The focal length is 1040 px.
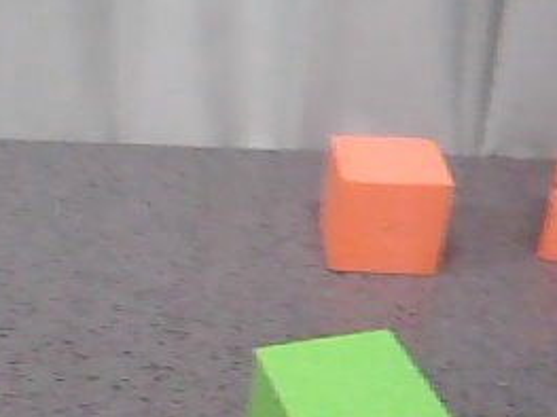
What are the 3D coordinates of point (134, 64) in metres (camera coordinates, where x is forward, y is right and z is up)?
(0.702, -0.098, 0.098)

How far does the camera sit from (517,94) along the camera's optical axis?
0.72 metres

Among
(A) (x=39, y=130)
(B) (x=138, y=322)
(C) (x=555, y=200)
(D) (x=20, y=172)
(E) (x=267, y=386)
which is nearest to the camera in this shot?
(E) (x=267, y=386)

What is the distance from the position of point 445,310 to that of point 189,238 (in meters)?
0.16

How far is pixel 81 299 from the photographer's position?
554mm

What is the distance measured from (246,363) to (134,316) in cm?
6.8

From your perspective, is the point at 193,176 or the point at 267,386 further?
the point at 193,176

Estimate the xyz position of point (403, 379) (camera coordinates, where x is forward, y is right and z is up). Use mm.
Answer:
(417, 49, -68)

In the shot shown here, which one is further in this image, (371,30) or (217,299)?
(371,30)

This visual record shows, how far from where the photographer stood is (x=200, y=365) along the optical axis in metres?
0.51

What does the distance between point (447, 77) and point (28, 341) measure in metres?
0.35

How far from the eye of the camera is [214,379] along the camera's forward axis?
50.5 cm

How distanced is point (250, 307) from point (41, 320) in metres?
0.11

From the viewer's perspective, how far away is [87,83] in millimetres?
705

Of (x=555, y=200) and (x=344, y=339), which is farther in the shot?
(x=555, y=200)

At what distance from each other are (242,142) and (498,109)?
181 millimetres

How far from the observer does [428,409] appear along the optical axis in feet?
1.32

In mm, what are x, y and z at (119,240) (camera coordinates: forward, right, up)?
(610, -94, -19)

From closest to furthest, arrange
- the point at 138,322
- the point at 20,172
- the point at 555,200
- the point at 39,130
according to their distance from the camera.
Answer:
the point at 138,322 < the point at 555,200 < the point at 20,172 < the point at 39,130

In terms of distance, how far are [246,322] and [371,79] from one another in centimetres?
23.9

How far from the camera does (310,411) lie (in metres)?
0.40

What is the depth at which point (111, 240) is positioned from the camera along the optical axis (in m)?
0.61

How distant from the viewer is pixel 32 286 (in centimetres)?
56.1
